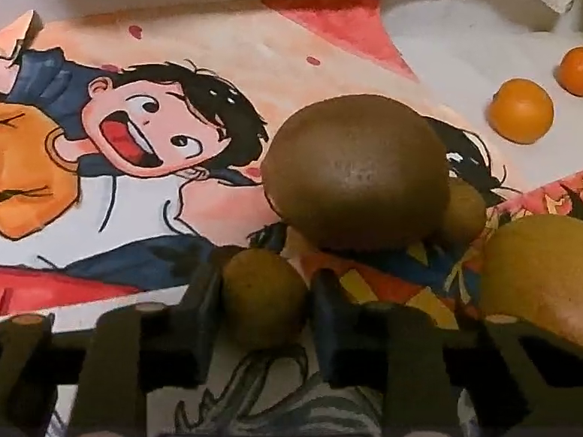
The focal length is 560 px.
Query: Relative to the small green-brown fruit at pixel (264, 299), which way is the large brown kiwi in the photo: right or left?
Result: Right.
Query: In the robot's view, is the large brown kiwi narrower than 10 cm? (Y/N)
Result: Y.
